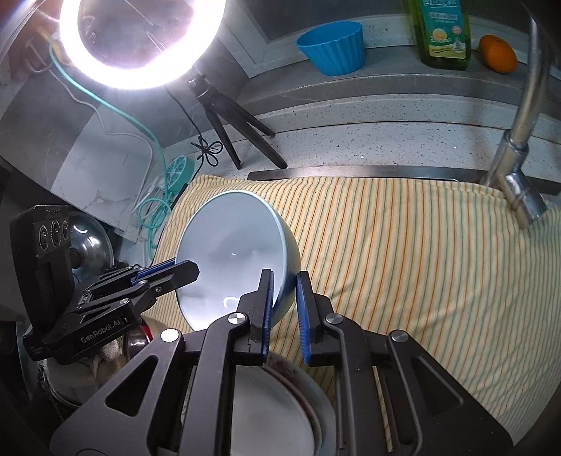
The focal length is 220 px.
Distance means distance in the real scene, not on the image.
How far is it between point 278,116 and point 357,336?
15.18 inches

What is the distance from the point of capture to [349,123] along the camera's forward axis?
13.16 inches

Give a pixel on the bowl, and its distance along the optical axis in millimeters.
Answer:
(228, 252), 173 millimeters

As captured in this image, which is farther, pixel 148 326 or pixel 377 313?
pixel 148 326

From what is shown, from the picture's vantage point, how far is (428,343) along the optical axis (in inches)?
5.66

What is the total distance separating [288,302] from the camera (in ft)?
0.390

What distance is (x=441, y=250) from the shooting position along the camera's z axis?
17.2 centimetres

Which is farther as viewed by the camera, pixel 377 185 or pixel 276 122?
pixel 276 122

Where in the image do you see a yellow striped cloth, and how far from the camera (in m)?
[403,263], 0.188 m

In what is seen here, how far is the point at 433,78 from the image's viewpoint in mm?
198

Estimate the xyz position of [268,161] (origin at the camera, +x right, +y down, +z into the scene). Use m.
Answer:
(-0.024, -0.112, 0.392)

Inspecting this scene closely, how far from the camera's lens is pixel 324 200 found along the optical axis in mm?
265

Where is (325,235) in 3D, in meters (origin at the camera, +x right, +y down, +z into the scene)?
(0.050, 0.016, 0.244)

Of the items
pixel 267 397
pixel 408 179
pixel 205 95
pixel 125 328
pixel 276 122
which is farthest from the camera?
pixel 276 122

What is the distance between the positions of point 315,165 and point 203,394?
0.333m

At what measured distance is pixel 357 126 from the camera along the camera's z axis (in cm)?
32.7

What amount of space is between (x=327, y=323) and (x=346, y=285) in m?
0.144

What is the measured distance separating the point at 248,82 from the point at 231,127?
11.7 centimetres

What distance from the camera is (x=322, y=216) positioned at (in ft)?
0.838
